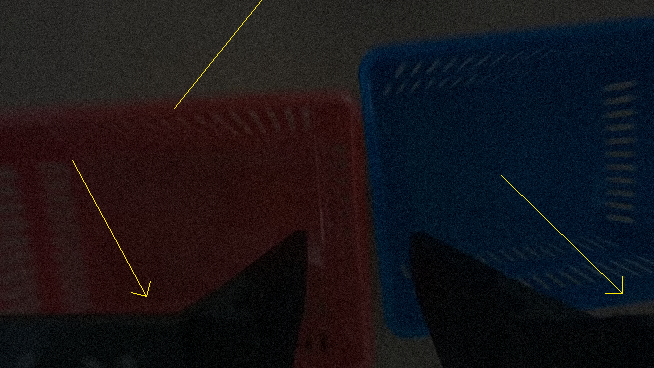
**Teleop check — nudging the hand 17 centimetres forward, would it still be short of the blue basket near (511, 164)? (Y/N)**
N

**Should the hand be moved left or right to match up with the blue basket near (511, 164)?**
right

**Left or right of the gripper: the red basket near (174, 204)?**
left

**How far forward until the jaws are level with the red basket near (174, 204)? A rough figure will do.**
7 centimetres

